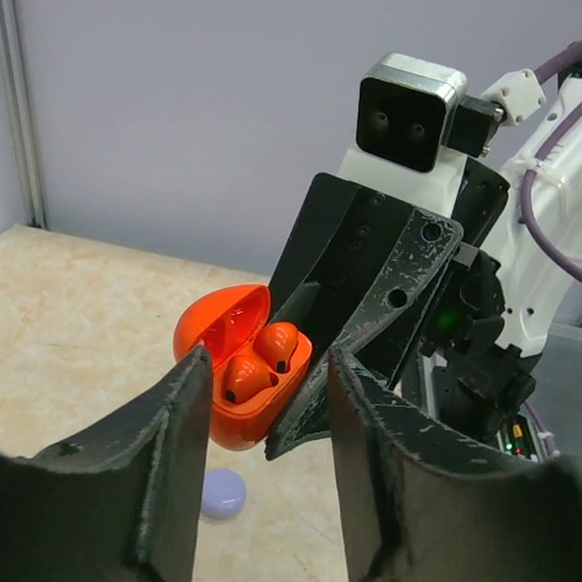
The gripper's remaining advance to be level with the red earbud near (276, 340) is 1.1 centimetres.
